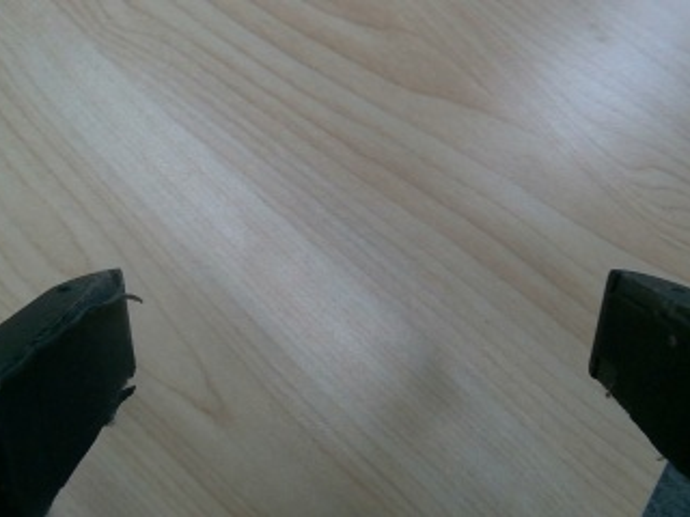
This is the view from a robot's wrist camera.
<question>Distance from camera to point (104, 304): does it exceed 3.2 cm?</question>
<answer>Yes.</answer>
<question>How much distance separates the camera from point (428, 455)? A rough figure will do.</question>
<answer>12 cm.</answer>
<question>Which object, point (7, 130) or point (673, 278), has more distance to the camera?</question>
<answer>Point (673, 278).</answer>
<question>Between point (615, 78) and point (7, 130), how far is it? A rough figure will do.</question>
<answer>20 cm.</answer>
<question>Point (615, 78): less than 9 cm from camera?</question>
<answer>No.</answer>
